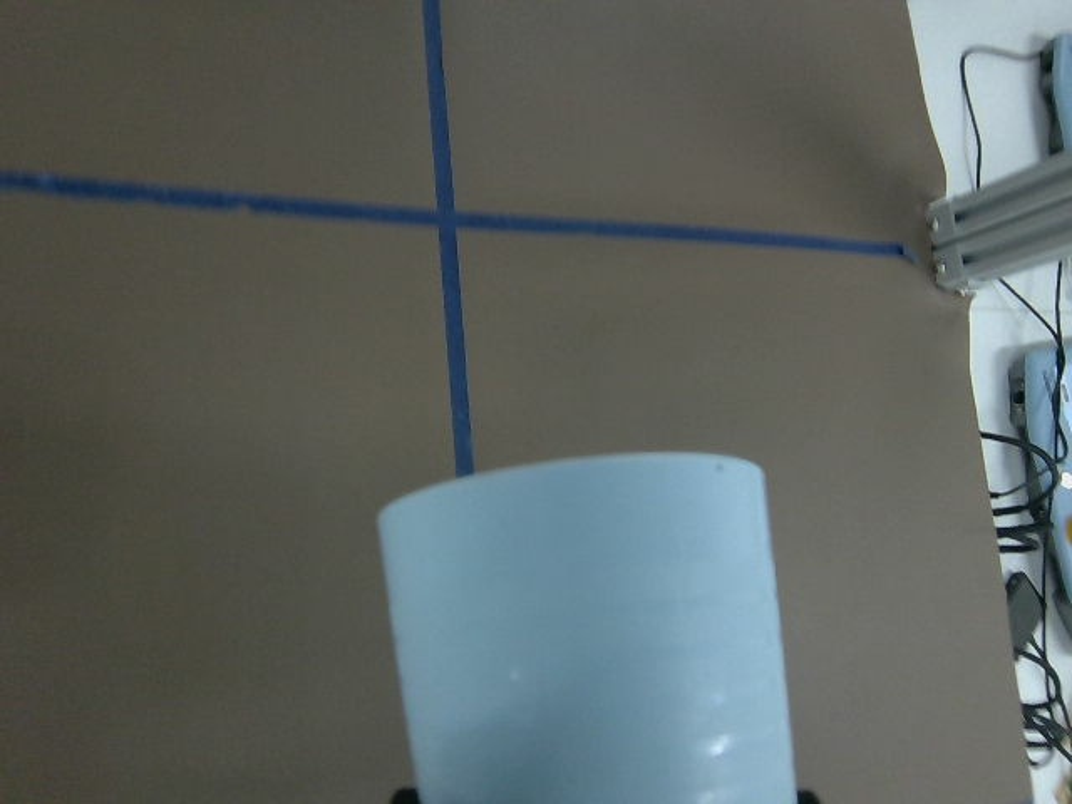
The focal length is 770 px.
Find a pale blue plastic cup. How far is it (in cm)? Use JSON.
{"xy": [587, 602], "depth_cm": 11.6}
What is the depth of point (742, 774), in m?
0.120
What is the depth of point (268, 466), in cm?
36.0
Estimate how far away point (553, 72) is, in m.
0.462
